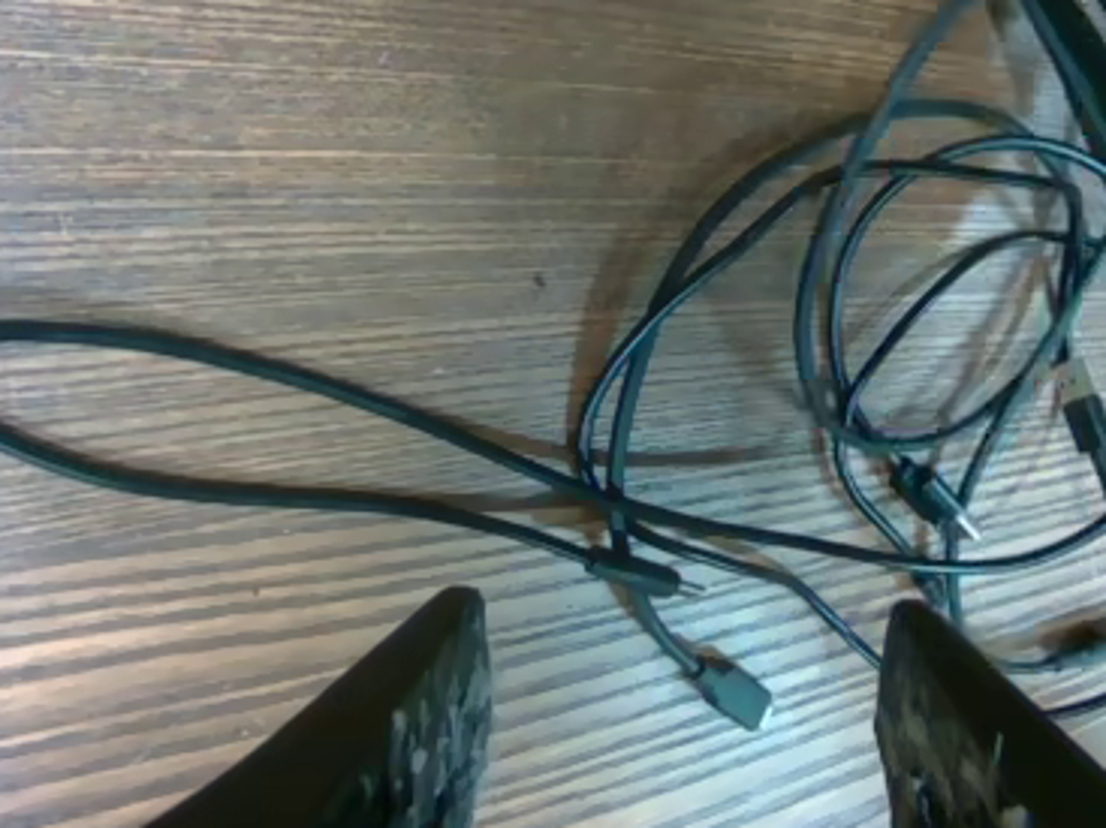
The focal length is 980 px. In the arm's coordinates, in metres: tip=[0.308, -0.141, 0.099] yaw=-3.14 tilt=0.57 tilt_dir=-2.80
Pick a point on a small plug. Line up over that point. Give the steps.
Small plug: pixel (733, 691)
Going straight down, the gripper lands at: (387, 327)
Error right in the picture ~ 0.085 m
Error up in the picture ~ -0.119 m
Picture right, in the arm's axes = (cos(yaw), sin(yaw)) = (cos(-3.14), sin(-3.14)) = (-1.000, -0.002)
Picture up, in the arm's axes = (-sin(yaw), cos(yaw)) = (0.002, -1.000)
Move = error right * picture right + error up * picture up = 0.085 * (-1.000, -0.002) + (-0.119) * (0.002, -1.000) = (-0.085, 0.119) m
New position = tip + move = (0.308, -0.141) + (-0.085, 0.119) = (0.223, -0.022) m
Distance to move = sqrt((-0.085)**2 + 0.119**2) = 0.146 m
Already lined up (within 0.02 m)? 0.146 >= 0.02, so no
